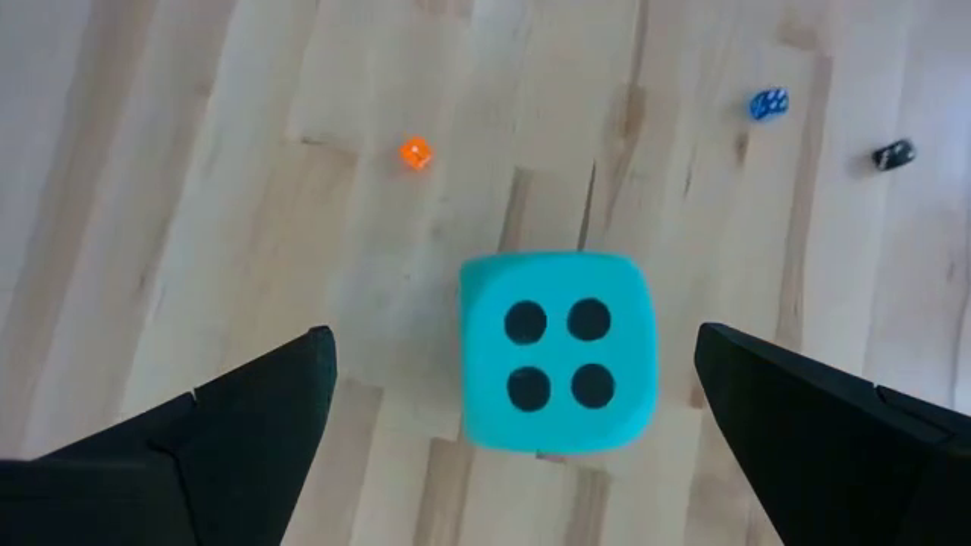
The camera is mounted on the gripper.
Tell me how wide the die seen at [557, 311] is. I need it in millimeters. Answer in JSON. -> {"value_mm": 77}
